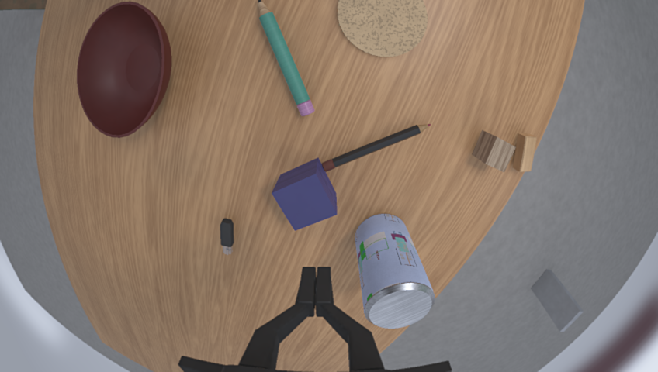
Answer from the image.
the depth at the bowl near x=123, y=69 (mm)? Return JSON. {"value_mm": 217}
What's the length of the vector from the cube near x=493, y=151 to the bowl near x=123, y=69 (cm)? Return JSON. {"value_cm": 44.3}
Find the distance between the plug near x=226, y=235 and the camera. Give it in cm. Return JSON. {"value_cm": 30.0}
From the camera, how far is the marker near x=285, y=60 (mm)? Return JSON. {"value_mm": 216}
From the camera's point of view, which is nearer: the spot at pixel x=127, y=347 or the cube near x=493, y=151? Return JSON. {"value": "cube near x=493, y=151"}
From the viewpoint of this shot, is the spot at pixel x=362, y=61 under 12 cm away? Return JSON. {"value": false}
